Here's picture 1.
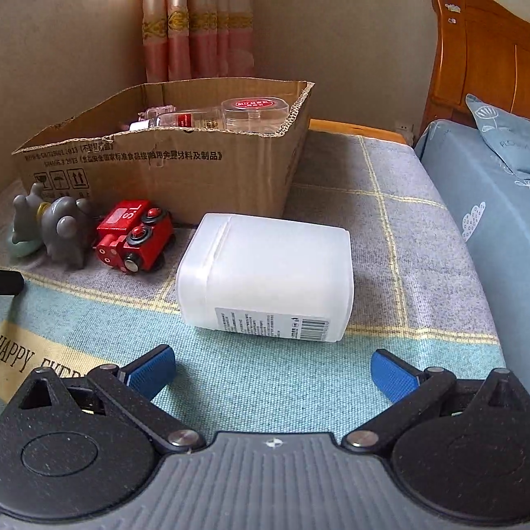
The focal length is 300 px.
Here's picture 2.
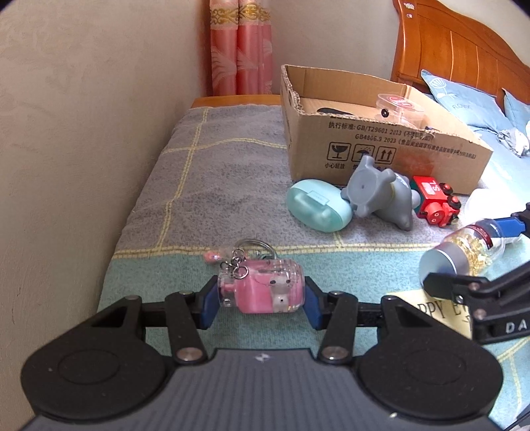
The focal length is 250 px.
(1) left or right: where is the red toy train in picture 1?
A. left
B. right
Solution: A
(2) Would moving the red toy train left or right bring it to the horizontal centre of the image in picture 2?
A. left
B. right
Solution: A
